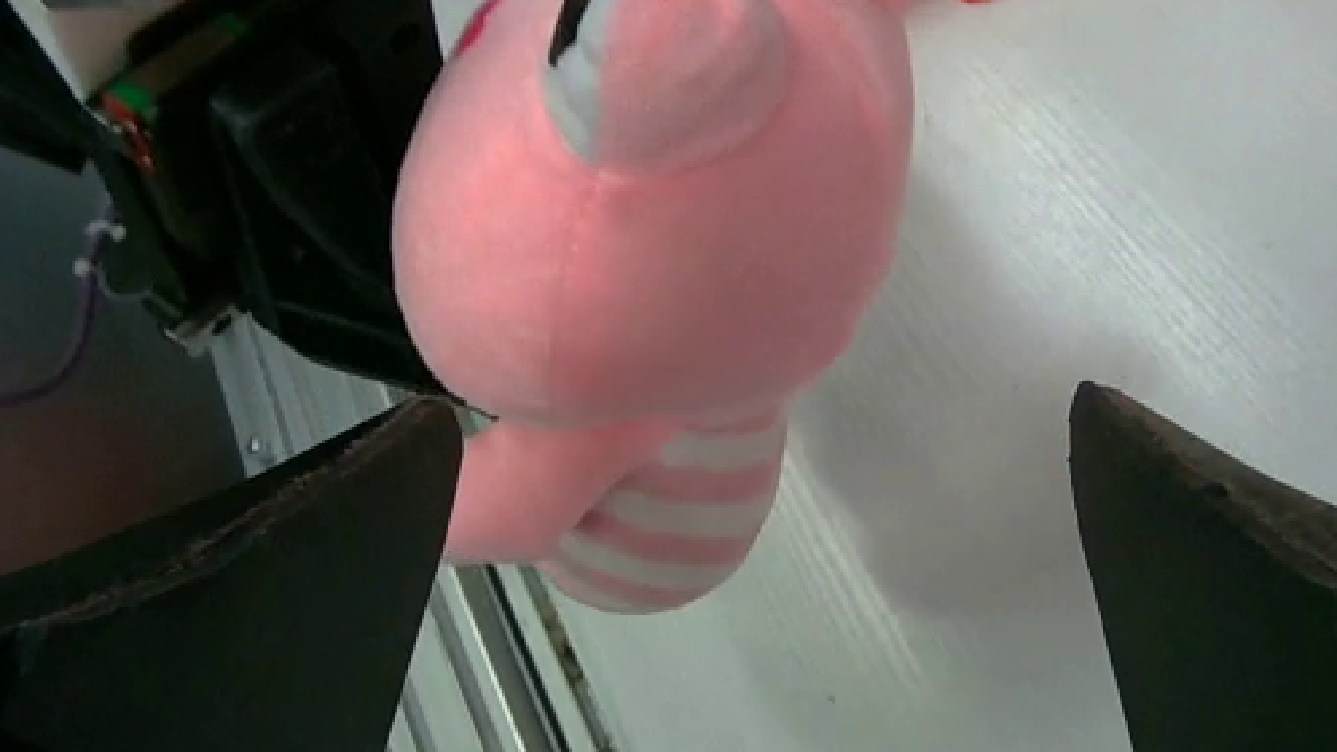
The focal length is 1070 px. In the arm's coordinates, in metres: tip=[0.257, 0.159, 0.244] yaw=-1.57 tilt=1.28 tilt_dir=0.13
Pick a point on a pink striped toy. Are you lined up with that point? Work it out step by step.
Pink striped toy: at (651, 189)
Spot straight below the gripper: (1064, 577)
Gap right in the image ≈ -0.016 m
Gap up in the image ≈ 0.037 m
Image right, in the arm's axes = (cos(yaw), sin(yaw)) = (cos(-1.57), sin(-1.57)) = (0.001, -1.000)
Image up, in the arm's axes = (-sin(yaw), cos(yaw)) = (1.000, 0.001)
Move = gap right × image right + gap up × image up = -0.016 × (0.001, -1.000) + 0.037 × (1.000, 0.001) = (0.037, 0.016) m
New position = tip + move = (0.257, 0.159) + (0.037, 0.016) = (0.294, 0.175) m
Distance to move = √(0.037² + 0.016²) = 0.040 m
Lined up (within 0.02 m)? 0.040 ≥ 0.02, so no
